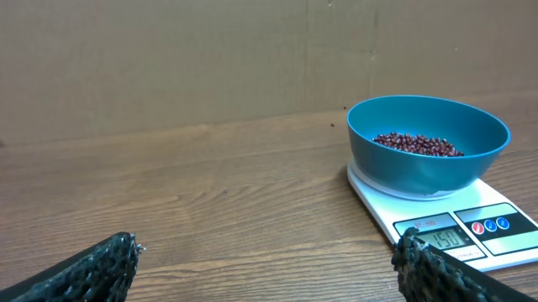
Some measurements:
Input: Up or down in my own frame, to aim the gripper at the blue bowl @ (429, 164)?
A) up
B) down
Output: B) down
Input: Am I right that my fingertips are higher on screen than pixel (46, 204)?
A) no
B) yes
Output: A) no
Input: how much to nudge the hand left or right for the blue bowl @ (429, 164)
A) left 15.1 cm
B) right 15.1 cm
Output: B) right 15.1 cm
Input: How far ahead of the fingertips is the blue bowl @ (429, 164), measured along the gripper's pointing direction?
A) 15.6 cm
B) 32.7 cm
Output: A) 15.6 cm
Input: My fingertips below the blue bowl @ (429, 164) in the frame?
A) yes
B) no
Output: A) yes
